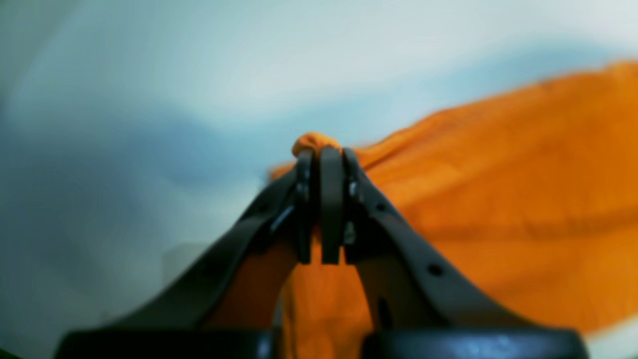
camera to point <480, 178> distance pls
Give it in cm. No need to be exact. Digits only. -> 18
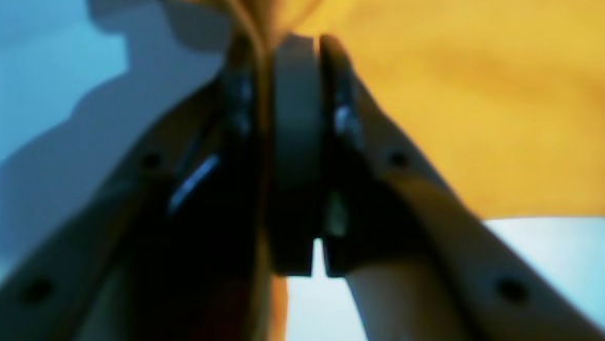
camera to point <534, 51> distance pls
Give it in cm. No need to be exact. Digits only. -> 16
